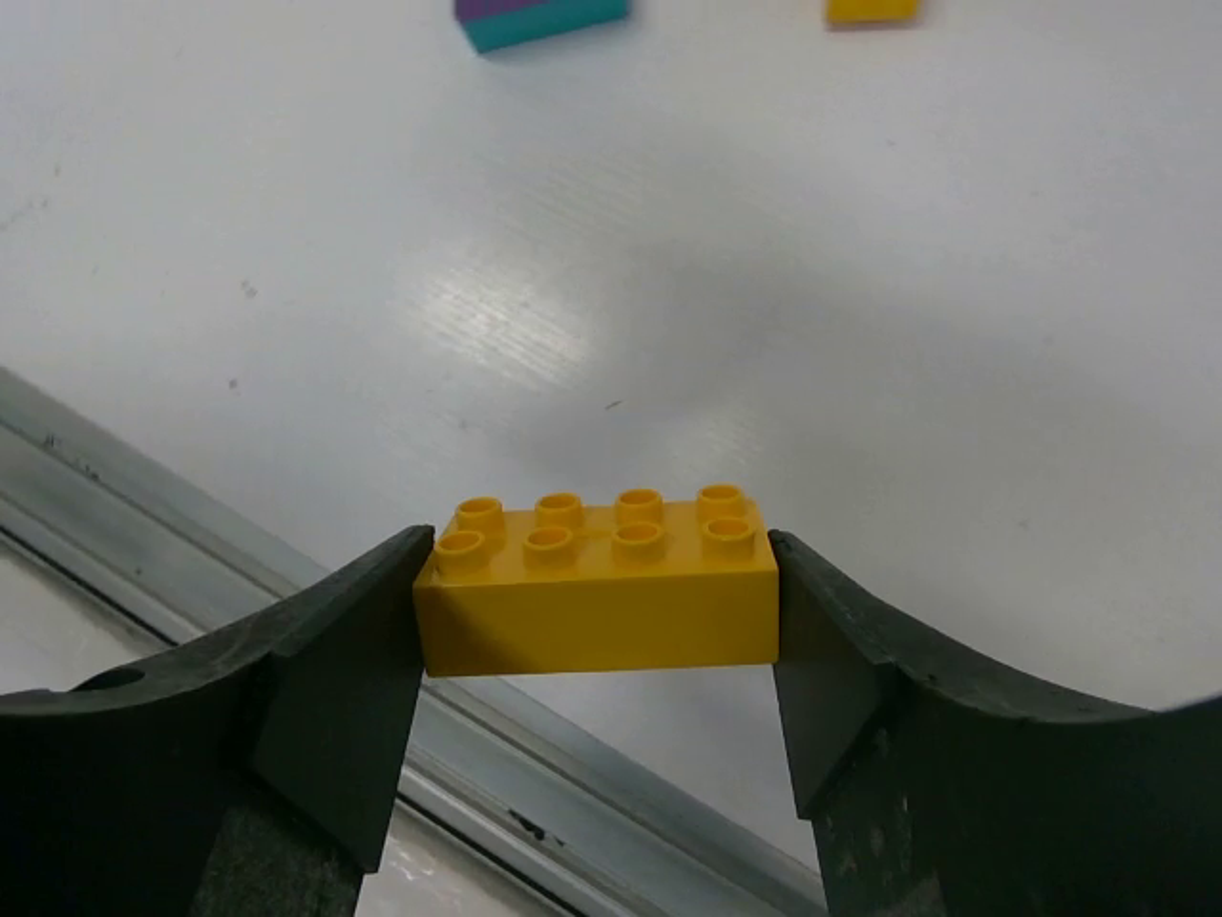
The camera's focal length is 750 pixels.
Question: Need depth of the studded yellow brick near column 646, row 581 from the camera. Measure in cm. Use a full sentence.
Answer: The studded yellow brick near column 646, row 581 sits 12.1 cm from the camera.

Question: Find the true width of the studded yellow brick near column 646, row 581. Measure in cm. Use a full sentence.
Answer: The span of the studded yellow brick near column 646, row 581 from edge to edge is 3.1 cm.

